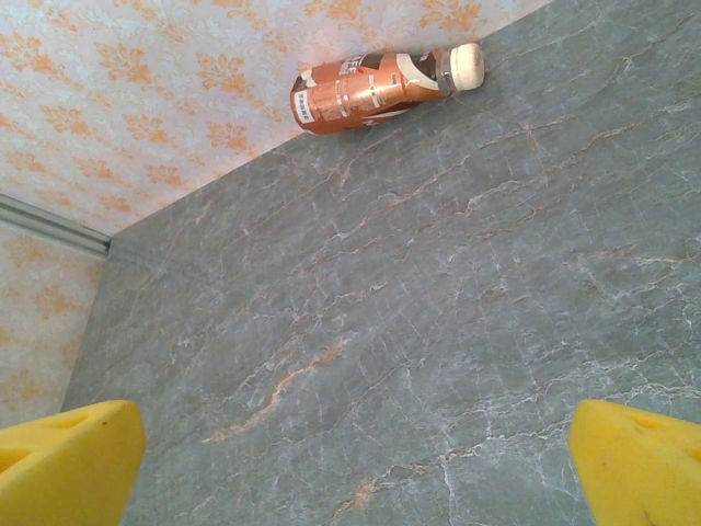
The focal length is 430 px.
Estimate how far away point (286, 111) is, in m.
0.455
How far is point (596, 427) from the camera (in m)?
0.085
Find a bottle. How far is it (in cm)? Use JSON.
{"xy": [364, 90], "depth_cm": 34.7}
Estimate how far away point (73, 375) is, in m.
0.620
